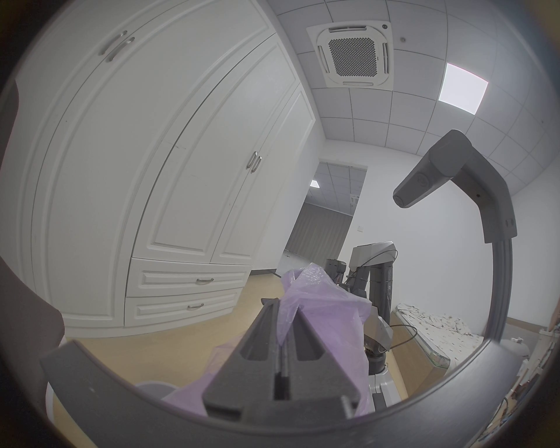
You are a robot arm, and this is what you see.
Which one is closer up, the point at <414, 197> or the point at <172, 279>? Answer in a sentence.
Weighing the point at <414, 197> against the point at <172, 279> for camera distance, the nearer is the point at <414, 197>.

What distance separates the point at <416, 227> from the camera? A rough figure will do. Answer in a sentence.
From the lens, the point at <416, 227> is about 175 centimetres away.

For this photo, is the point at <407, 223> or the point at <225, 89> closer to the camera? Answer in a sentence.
Of the point at <407, 223> and the point at <225, 89>, the camera is closer to the point at <225, 89>.

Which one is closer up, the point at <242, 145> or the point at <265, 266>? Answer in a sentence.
The nearer to the camera, of the point at <242, 145> and the point at <265, 266>, is the point at <242, 145>.

